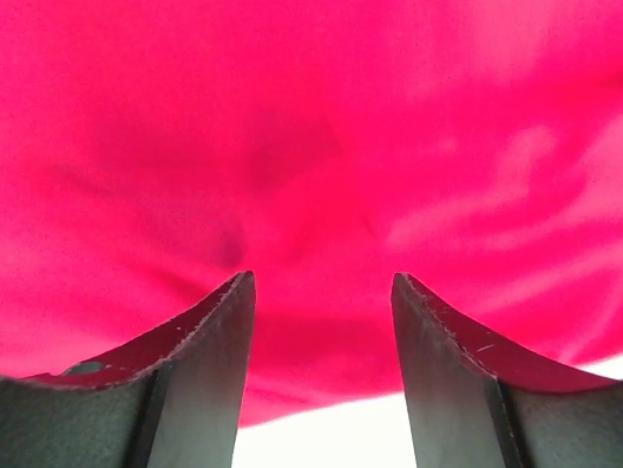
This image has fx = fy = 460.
> Please report the distance between the lens and the spot at pixel 302,384.
190 mm.
> How far does the camera sit from the spot at pixel 274,446?
220 mm.
> Give me the depth of the spot at pixel 109,310.
168 mm.
> Which is nearer to us in this shot, the spot at pixel 296,17 or the spot at pixel 601,329?
The spot at pixel 296,17.
> What's the distance to the spot at pixel 594,352 from the camera position?
195 mm.
> How far is it from the spot at pixel 601,329 over to the spot at pixel 109,310?
198 mm.
> Distance, the spot at pixel 274,446 to the spot at pixel 594,352?
151 mm.
